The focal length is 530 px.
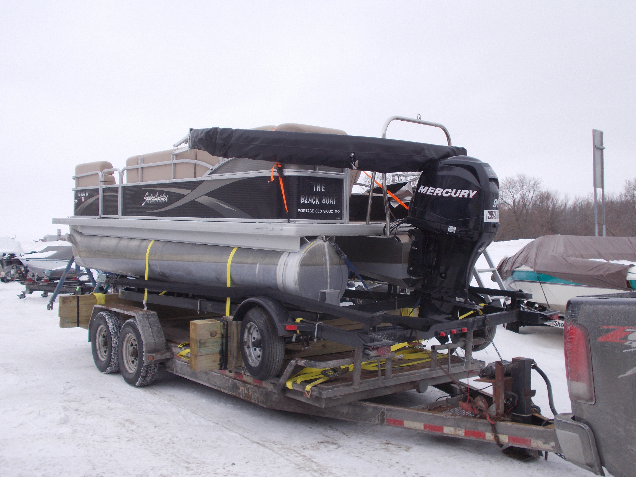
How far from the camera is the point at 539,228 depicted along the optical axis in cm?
3138

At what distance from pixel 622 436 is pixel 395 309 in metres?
3.00

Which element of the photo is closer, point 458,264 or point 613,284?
point 458,264

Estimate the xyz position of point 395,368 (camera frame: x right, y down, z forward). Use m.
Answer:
(0.76, 1.27, 5.18)

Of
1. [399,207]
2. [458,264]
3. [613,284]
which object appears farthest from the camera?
[613,284]

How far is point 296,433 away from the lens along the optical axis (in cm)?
486

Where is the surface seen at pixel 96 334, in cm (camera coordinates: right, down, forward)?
(-305, 133, 729)

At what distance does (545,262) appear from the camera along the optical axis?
30.5ft

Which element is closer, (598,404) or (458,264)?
(598,404)

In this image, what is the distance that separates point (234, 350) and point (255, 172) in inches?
69.8

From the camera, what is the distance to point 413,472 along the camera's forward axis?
390 centimetres

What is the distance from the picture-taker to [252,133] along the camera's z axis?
15.9 feet

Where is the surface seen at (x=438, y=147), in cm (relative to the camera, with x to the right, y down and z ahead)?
(114, -87, 501)

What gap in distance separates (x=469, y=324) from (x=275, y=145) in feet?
7.76

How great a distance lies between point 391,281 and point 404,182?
161cm

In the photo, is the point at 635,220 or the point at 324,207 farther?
the point at 635,220

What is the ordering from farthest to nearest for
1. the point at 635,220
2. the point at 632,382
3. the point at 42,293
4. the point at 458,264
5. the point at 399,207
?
the point at 635,220 → the point at 42,293 → the point at 399,207 → the point at 458,264 → the point at 632,382

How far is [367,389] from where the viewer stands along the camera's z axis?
4688 millimetres

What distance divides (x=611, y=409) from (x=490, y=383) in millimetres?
1918

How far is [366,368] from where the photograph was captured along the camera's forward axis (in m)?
5.02

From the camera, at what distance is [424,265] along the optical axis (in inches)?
200

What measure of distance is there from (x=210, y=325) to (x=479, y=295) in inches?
113

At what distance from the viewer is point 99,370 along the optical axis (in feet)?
23.6
